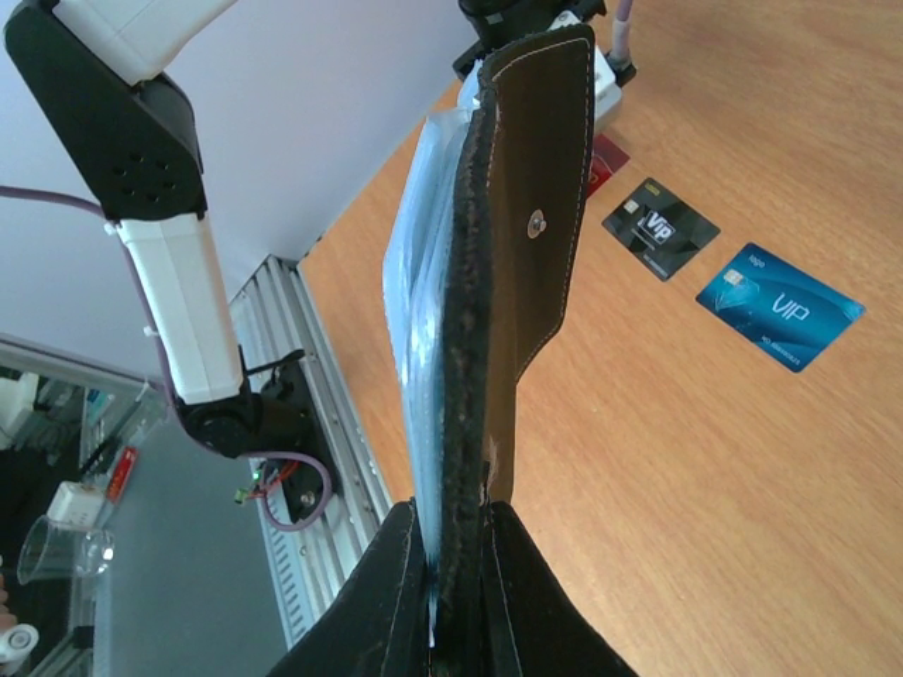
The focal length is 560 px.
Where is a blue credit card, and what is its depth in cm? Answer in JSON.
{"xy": [776, 303], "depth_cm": 35.5}
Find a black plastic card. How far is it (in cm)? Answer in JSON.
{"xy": [653, 222], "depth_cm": 43.3}
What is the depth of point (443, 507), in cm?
7.3
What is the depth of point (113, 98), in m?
0.299
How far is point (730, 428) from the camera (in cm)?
34.7
